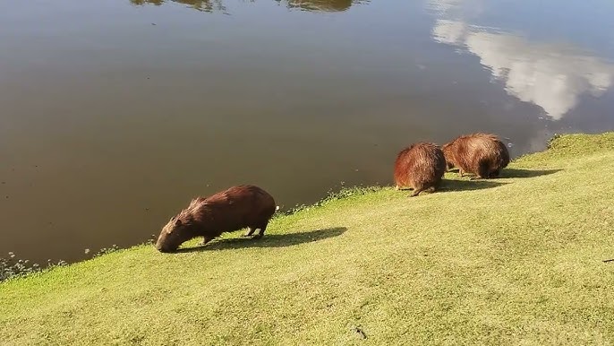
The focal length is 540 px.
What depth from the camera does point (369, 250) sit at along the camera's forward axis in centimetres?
640

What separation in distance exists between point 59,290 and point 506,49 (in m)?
19.4

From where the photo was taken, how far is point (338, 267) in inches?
235

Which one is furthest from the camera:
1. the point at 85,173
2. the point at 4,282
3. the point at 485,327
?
the point at 85,173

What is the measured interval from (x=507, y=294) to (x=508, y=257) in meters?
0.76

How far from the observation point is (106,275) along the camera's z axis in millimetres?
7000

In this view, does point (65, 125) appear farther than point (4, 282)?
Yes

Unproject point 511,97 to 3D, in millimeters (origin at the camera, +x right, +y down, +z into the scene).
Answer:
(6312, -2334, 16734)

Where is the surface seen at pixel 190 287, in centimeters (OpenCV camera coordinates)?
(-132, 129, 614)

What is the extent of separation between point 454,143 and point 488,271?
5316 mm

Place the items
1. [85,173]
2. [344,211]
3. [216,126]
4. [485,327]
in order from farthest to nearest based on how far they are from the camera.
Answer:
[216,126] > [85,173] > [344,211] > [485,327]

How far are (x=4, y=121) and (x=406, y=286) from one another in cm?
1063

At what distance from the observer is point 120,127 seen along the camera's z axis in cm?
1269

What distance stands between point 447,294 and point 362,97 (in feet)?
36.0

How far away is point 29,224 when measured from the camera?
9.30m

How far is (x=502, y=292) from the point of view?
513 cm

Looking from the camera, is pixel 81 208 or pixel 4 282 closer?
pixel 4 282

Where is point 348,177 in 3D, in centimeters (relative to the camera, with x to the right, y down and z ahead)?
(90, 9, 1170)

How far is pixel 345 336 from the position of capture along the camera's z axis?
4.79 metres

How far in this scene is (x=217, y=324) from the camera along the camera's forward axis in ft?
17.0

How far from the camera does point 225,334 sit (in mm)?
5027

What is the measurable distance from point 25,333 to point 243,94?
10.3m

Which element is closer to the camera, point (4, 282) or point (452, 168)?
point (4, 282)
